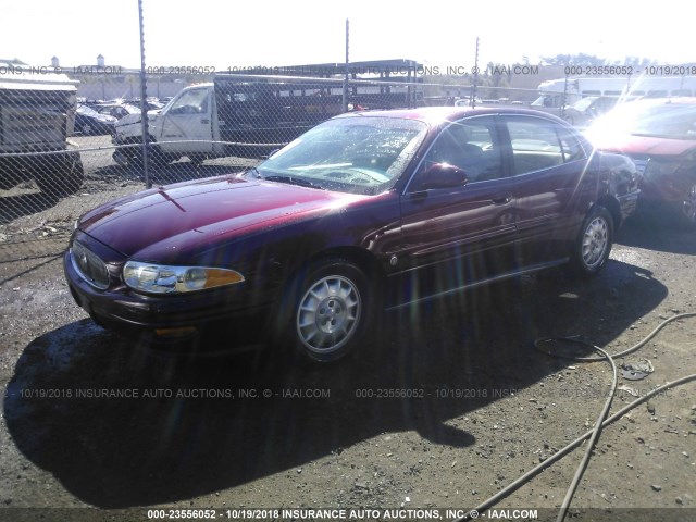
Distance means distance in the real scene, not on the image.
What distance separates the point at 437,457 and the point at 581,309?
105 inches

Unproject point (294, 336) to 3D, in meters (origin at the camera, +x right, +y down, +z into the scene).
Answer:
(-0.32, 0.46, 3.75)

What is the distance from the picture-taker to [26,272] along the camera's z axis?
593 cm

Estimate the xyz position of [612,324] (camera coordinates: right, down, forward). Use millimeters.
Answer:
(2107, 506, 4945)

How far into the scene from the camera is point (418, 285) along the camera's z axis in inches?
172

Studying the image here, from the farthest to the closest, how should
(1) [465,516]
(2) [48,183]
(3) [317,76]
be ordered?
(3) [317,76]
(2) [48,183]
(1) [465,516]

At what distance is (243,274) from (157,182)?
905 cm

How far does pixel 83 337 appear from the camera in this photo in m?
4.46

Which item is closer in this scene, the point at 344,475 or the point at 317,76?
the point at 344,475

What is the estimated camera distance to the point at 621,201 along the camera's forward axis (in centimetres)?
622

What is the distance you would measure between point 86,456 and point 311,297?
4.90ft

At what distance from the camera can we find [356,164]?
457 centimetres

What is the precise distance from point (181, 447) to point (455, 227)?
7.94 feet

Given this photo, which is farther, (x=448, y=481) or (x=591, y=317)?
(x=591, y=317)

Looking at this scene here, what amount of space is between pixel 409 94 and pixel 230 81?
4077mm

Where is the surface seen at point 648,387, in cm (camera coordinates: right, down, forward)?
(191, 80, 394)

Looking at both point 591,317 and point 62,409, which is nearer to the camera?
point 62,409

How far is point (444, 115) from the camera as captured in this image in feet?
15.6

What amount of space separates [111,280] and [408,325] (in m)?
2.26

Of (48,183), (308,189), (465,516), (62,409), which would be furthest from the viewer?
(48,183)

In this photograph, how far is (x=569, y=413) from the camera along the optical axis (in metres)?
3.62

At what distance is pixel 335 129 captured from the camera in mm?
5156

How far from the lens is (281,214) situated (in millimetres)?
3811
